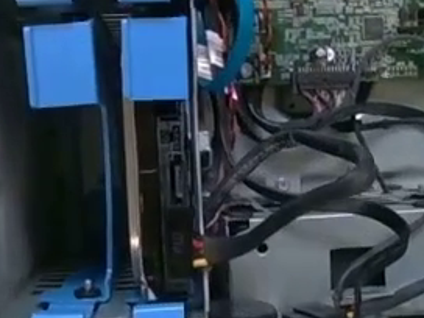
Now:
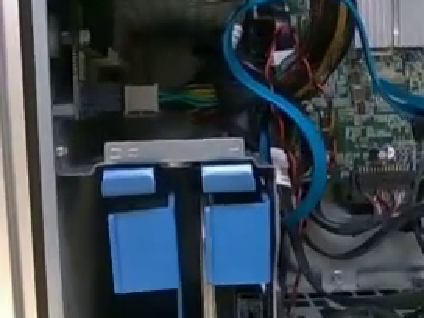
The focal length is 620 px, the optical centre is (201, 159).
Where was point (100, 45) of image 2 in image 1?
out of view
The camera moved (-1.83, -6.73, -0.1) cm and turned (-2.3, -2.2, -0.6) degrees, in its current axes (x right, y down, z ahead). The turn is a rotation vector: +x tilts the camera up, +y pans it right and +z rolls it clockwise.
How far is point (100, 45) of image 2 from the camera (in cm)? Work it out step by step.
Match in image 1: out of view, so can't triangulate
Estimated depth ~ 21.8 cm
